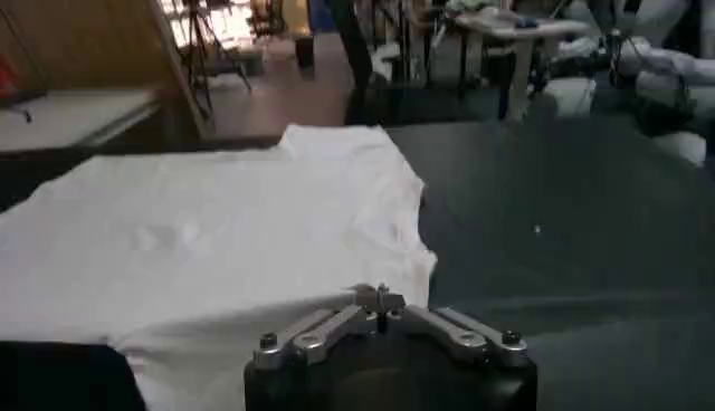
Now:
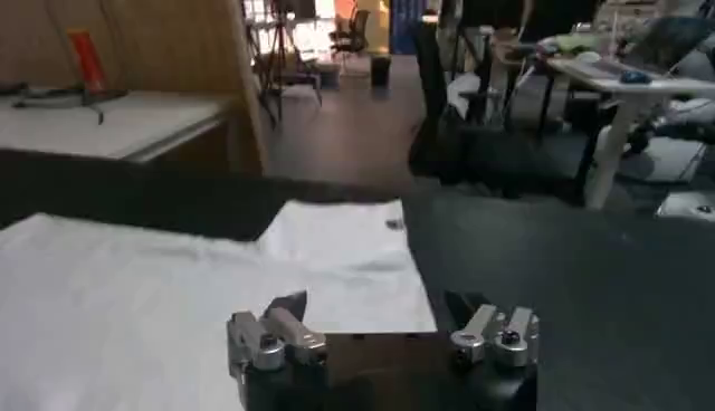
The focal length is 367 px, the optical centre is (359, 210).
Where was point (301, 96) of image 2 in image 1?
[228, 85]
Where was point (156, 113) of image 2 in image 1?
[87, 107]
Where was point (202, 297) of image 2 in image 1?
[186, 223]
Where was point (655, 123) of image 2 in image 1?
[548, 63]
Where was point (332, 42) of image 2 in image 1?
[251, 28]
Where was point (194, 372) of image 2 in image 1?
[196, 263]
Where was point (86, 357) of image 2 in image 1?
[102, 272]
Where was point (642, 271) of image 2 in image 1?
[522, 153]
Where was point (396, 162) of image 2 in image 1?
hidden
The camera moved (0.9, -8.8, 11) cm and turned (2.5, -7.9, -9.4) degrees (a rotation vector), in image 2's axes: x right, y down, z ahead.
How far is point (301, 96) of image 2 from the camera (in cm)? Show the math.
Same point in image 1: (228, 85)
Lens distortion: small
With the camera's turn undone = (228, 85) rotated by (-2.5, 7.9, 9.4) degrees = (303, 92)
Shift in y = 92 - 96 = -4 px, too small to triangulate
Depth ~ 466.2 cm
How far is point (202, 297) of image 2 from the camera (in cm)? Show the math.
Same point in image 1: (186, 223)
Lens distortion: small
With the camera's turn undone = (186, 223) rotated by (-2.5, 7.9, 9.4) degrees = (243, 215)
Shift in y = 215 - 297 = -82 px
Pixels from centre = 215 - 210 = 5 px
Depth = (focal length * move down - pixels from centre * move ahead) / shift = (367 * (-8.8) - 5 * 11) / (-82) = (-3229.6 - 55) / (-82) = -3284.6 / (-82) = 40.1 cm
